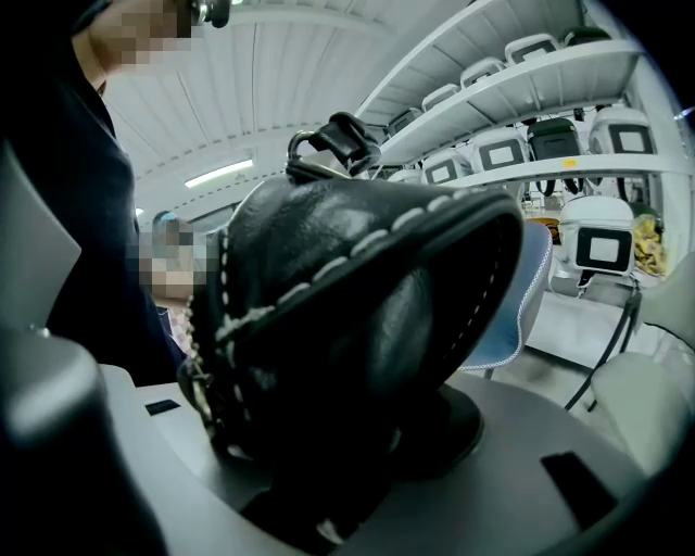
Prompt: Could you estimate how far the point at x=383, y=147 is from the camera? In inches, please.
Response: 40.6 inches

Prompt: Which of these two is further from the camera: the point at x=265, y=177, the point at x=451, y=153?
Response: the point at x=265, y=177

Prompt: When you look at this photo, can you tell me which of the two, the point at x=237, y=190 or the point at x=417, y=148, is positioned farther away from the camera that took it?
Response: the point at x=237, y=190

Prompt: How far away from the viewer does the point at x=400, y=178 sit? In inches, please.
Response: 47.0 inches

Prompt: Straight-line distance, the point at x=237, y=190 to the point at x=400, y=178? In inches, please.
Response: 153.7 inches

